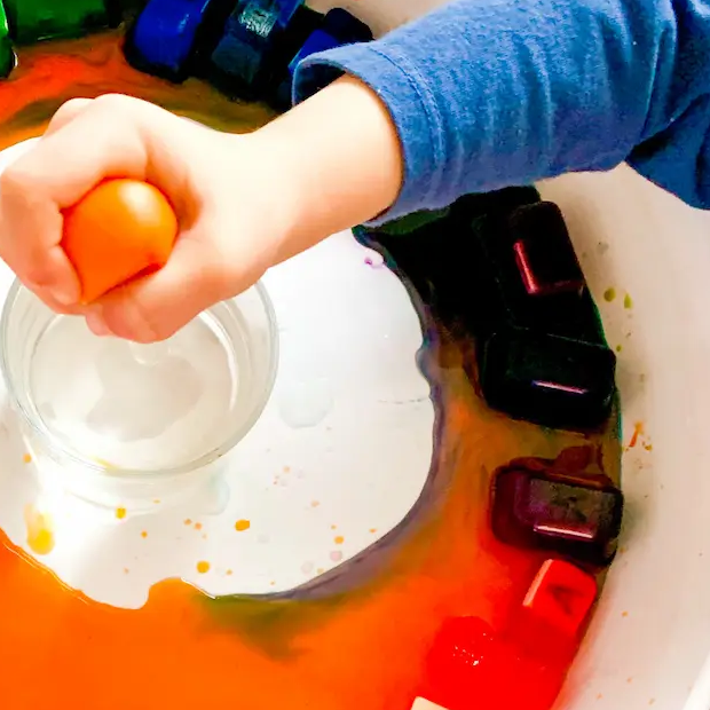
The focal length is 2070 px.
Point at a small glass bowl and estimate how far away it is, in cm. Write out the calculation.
Position in the image: (136, 395)
Endpoints: (15, 408), (271, 385)
Size in pixels = √((271 - 15)² + (408 - 385)²) = 257 px
Real size ≈ 7.6 cm
Distance = focal length × real size / size in pixels = 2070 × 7.6 / 257 = 61.2 cm
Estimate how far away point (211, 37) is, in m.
0.628
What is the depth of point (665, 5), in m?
0.529
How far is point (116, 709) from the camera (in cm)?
59.7
